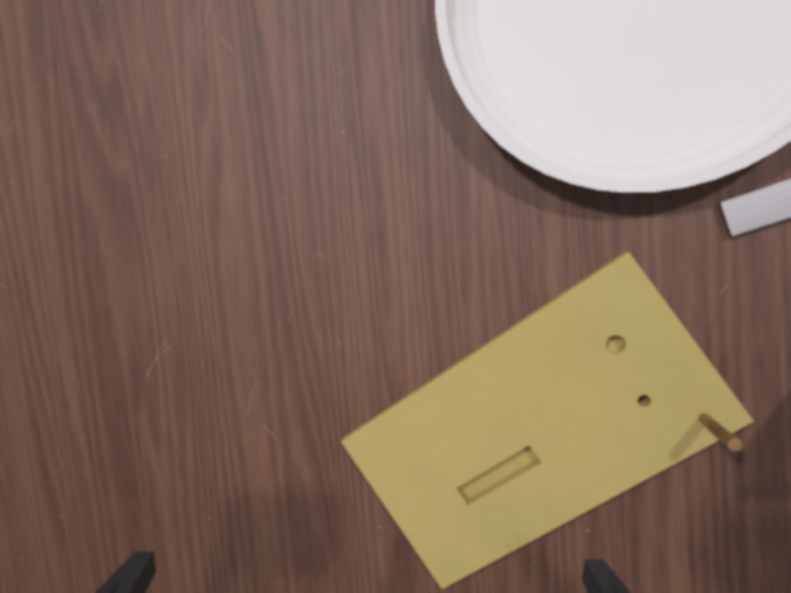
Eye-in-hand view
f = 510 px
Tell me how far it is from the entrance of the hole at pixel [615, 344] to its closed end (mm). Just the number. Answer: 6
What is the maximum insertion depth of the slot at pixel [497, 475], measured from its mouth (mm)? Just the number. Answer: 8
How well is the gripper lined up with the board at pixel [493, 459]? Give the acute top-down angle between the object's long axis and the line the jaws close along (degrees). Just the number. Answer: 38
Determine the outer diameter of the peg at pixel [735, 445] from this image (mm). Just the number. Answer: 5
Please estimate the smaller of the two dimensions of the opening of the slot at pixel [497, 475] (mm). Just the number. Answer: 10
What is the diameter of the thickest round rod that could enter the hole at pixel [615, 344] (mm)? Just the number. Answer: 9
